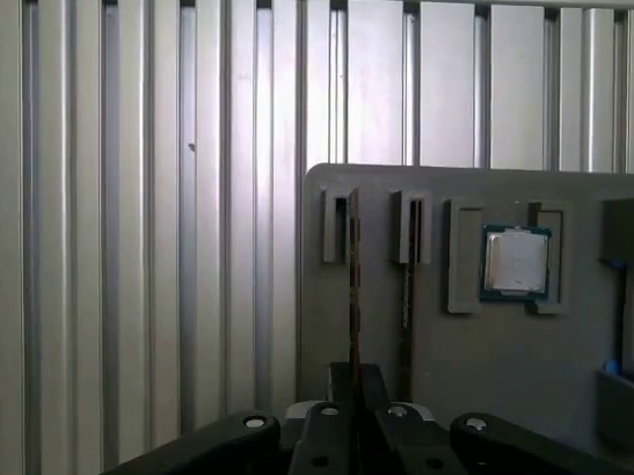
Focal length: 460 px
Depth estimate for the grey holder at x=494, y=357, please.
24.1 centimetres
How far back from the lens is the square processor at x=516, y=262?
22.8 centimetres
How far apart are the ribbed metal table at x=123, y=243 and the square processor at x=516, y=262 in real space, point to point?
20.1 centimetres
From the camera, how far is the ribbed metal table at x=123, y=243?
23.8 centimetres
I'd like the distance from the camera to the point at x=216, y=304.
24.1 centimetres
